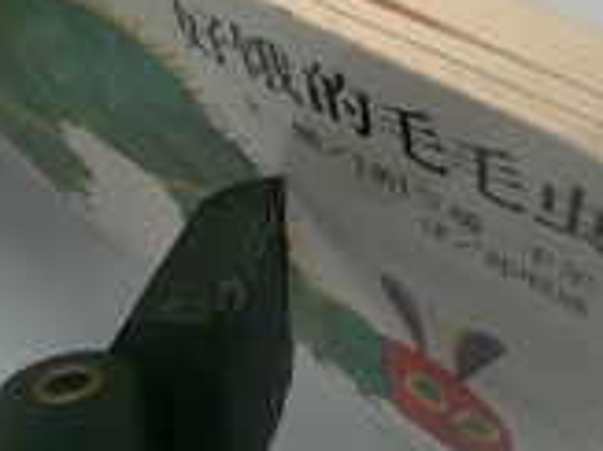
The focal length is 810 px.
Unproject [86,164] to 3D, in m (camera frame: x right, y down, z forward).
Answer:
(-0.047, -0.014, 0.184)

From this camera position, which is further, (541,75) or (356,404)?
(356,404)

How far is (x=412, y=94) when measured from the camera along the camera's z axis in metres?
0.068

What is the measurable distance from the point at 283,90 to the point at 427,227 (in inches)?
0.81

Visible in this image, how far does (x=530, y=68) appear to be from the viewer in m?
0.064

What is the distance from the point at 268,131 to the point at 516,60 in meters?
0.034

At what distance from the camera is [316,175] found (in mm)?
91

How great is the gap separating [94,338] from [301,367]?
54mm

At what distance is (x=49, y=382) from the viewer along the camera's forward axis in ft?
0.233

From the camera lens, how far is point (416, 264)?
0.298 feet

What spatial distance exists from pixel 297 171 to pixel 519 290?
2.9 centimetres

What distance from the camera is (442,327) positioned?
9.9 cm

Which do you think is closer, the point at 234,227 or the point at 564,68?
the point at 564,68

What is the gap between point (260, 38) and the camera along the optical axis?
0.078 metres

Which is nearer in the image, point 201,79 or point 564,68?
point 564,68

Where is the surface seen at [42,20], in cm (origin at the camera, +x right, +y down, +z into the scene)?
(-3.7, -3.0, 12.0)

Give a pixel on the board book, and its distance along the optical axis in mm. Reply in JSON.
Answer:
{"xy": [353, 175], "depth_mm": 85}

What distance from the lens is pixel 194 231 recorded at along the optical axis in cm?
8.8
